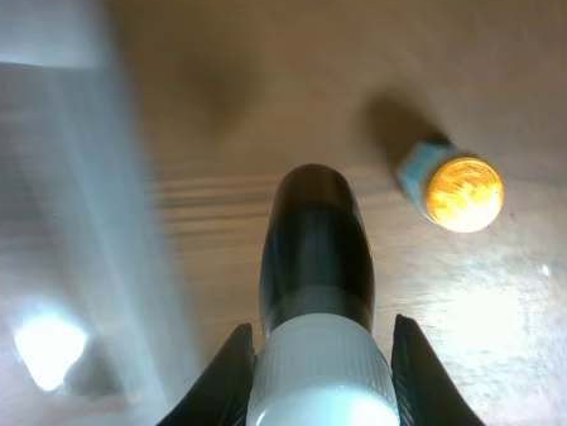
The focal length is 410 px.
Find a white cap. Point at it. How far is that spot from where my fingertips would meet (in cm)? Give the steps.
Where the fingertips would meet: pixel (301, 347), depth ≈ 9.5 cm
White cap: pixel (323, 382), depth ≈ 7.3 cm
Ahead = object depth − fingertip depth = 7.3 − 9.5 = -2.2 cm
Right of the fingertips ≈ 0.4 cm
Down from the fingertips ≈ -0.2 cm
Straight-line distance = √(ahead² + right² + down²) = √((-2.2)² + 0.4² + (-0.2)²) = 2.2 cm
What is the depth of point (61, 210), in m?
0.252
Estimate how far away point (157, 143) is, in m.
0.242
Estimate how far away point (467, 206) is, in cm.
20.4
